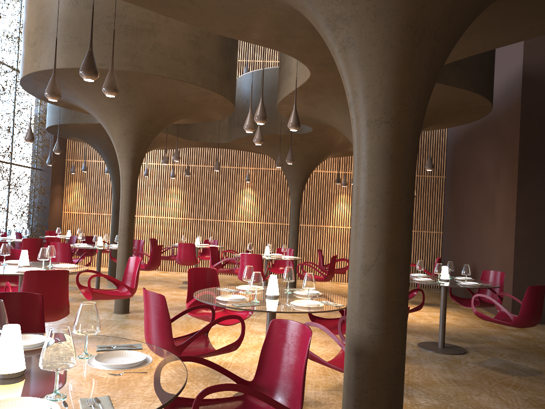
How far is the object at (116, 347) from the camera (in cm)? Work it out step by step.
Endpoints: (96, 348), (141, 346)
Actual span ~ 26.6 cm
Apparent span = sqrt((141 - 96)**2 + (348 - 346)**2) = 45 px
Focal length ~ 470 px
Depth = focal length * actual span / apparent span = 470 * 26.6 / 45 = 277.8 cm
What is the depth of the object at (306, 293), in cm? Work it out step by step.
Endpoints: (293, 292), (322, 293)
Actual span ~ 33.0 cm
Apparent span = sqrt((322 - 293)**2 + (293 - 292)**2) = 29 px
Depth = focal length * actual span / apparent span = 470 * 33.0 / 29 = 534.8 cm
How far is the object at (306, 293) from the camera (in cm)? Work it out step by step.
Endpoints: (294, 292), (321, 293)
Actual span ~ 31.5 cm
Apparent span = sqrt((321 - 294)**2 + (293 - 292)**2) = 27 px
Depth = focal length * actual span / apparent span = 470 * 31.5 / 27 = 548.3 cm
